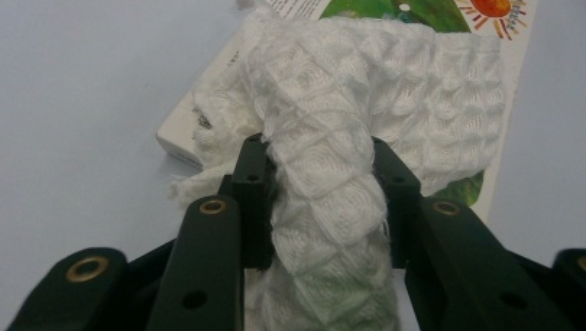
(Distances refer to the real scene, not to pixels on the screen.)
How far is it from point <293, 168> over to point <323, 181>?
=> 0.8 cm.
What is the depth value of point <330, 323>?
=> 6.7 cm.
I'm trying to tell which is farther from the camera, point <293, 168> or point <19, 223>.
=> Point <19, 223>.
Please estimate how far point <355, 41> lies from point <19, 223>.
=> 14.3 cm.
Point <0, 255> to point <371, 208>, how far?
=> 13.8 cm.
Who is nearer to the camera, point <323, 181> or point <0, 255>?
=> Point <323, 181>.
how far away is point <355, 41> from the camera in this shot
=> 9.6 cm.
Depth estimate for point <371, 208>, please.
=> 6.9 cm.
